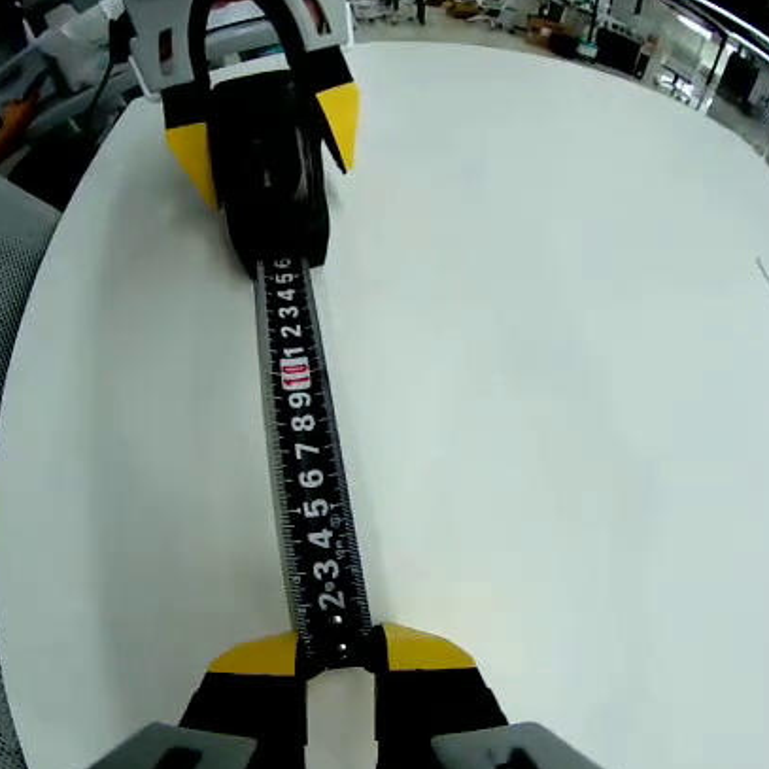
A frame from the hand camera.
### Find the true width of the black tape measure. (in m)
0.023 meters

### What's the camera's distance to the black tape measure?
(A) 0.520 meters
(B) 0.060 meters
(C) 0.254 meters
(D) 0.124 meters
(D)

